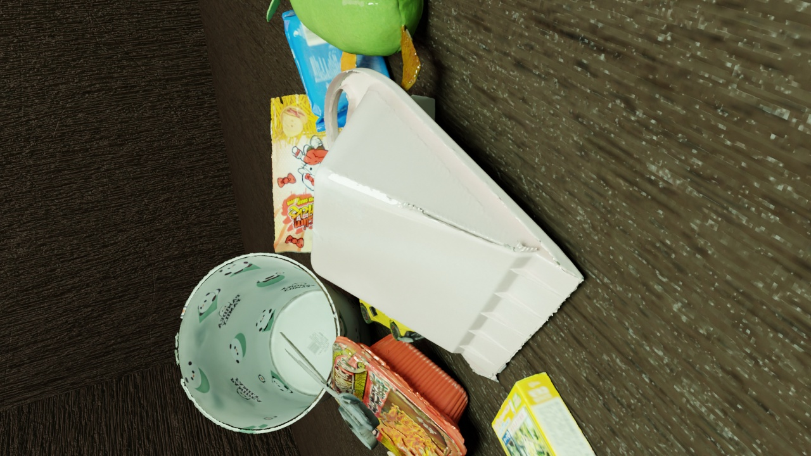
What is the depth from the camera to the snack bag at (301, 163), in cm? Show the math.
Edge pixels: (297, 94), (301, 253)
Real span across the line of sight ~ 21.1 cm
Span in the image = sqrt((301 - 297)**2 + (253 - 94)**2) = 159 px
Focal length ~ 580 px
Distance = focal length * real span / span in the image = 580 * 21.1 / 159 = 77.0 cm
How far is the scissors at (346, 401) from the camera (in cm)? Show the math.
Edge pixels: (280, 331), (376, 446)
Real span across the line of sight ~ 17.5 cm
Span in the image = sqrt((376 - 280)**2 + (446 - 331)**2) = 150 px
Distance = focal length * real span / span in the image = 580 * 17.5 / 150 = 67.7 cm
